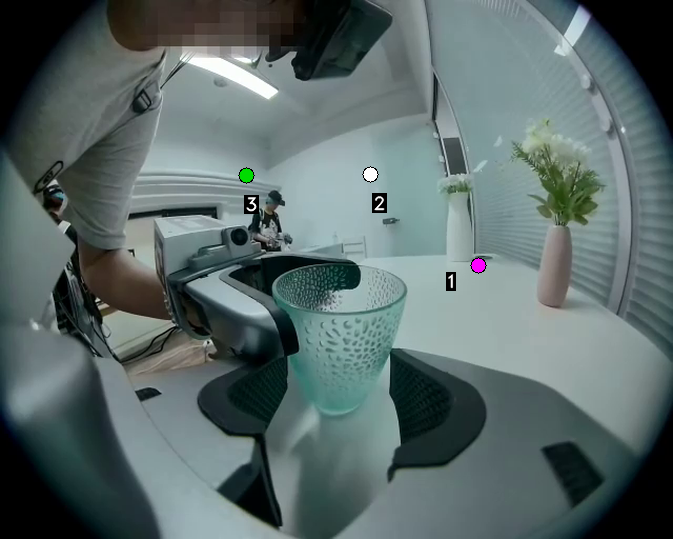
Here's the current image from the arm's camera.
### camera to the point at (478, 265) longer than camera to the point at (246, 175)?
No.

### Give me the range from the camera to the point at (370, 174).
2.10 m.

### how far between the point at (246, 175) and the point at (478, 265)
3.58 m.

